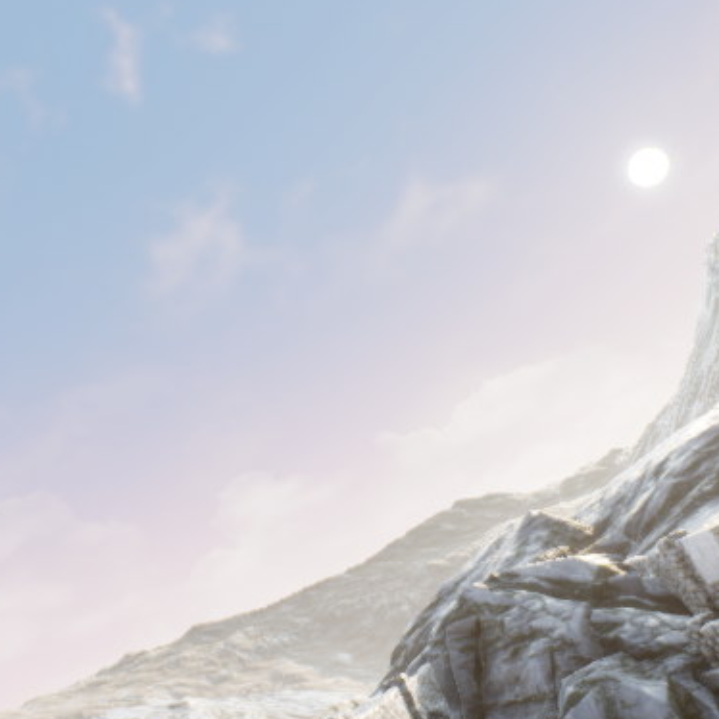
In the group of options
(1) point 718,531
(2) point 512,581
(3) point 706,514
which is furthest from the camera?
(3) point 706,514

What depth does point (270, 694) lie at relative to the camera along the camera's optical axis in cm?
2704

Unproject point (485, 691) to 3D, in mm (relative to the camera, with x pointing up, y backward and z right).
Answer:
(-10764, -19568, 4015)

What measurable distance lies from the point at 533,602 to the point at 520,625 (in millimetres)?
1105

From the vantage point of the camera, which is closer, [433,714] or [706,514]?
[433,714]

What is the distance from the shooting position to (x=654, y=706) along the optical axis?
15.2 meters

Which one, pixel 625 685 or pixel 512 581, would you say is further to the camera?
pixel 512 581

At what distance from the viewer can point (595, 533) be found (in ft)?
96.2

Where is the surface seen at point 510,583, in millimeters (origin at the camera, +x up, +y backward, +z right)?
(-7855, -21197, 5182)

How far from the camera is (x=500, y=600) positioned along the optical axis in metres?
20.3

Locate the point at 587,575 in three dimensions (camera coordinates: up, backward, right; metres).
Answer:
(-7.16, -20.08, 7.40)

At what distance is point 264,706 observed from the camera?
979 inches

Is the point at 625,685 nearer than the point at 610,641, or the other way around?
the point at 625,685

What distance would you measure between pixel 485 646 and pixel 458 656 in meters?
0.95

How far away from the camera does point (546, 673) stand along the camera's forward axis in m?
17.5

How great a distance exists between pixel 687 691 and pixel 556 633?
138 inches

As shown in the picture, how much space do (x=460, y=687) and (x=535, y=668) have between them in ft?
10.7

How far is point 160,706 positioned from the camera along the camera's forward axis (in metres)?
23.4

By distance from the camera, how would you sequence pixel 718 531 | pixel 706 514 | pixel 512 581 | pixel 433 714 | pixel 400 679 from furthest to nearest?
pixel 706 514 > pixel 512 581 > pixel 433 714 > pixel 400 679 > pixel 718 531

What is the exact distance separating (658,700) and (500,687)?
204 inches

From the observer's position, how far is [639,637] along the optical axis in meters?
17.2

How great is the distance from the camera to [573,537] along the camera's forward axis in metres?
28.3

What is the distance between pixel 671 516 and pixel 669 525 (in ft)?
1.91
